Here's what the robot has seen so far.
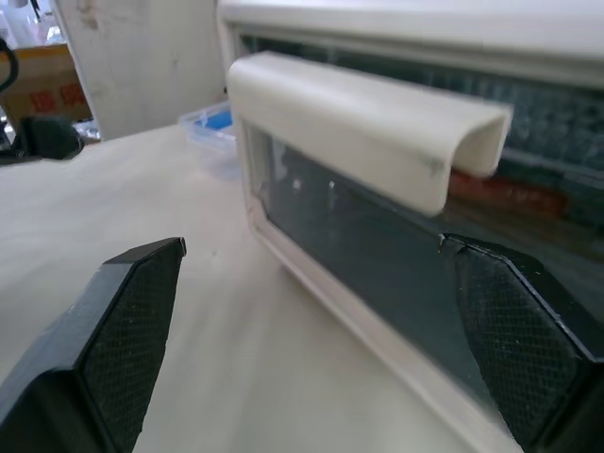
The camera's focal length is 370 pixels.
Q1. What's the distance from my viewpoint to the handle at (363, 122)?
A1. 12.7 cm.

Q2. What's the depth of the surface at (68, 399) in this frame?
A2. 5.6 cm.

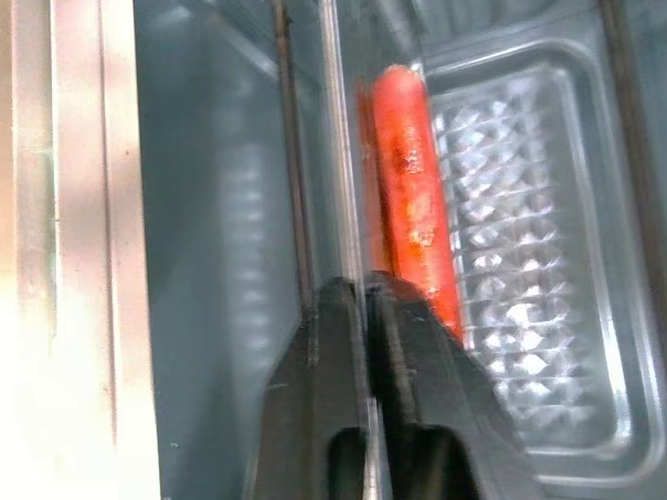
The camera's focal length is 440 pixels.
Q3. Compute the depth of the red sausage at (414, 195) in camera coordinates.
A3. 11.7 cm.

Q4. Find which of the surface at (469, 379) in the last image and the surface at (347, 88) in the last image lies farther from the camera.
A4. The surface at (347, 88) in the last image.

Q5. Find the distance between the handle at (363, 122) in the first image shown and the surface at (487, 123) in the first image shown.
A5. 3.9 cm.

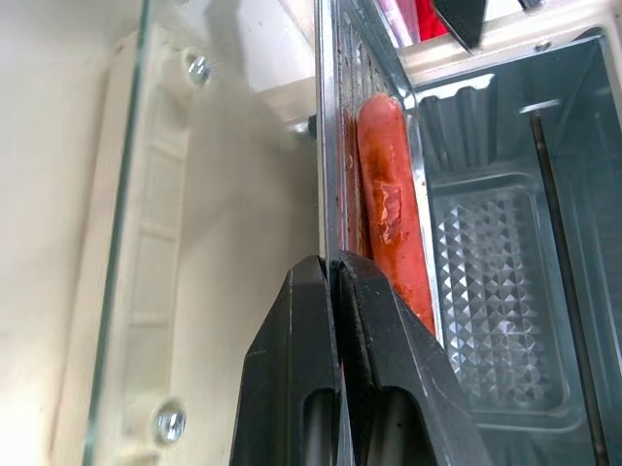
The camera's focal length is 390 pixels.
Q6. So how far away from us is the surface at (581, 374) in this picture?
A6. 28.1 cm.

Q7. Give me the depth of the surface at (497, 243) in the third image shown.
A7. 34.2 cm.

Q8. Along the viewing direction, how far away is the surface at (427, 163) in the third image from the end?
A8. 10.6 cm.

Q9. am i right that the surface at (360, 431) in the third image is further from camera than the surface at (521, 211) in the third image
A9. No.

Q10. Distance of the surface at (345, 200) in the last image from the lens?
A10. 11.3 cm.

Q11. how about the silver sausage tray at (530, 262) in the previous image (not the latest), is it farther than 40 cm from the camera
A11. No.

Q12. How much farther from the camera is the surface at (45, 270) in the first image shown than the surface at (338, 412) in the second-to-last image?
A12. 27.1 cm.

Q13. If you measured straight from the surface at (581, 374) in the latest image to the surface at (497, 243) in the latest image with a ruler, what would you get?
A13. 11.8 cm.

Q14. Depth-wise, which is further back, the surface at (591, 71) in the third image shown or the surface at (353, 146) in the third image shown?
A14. The surface at (591, 71) in the third image shown.

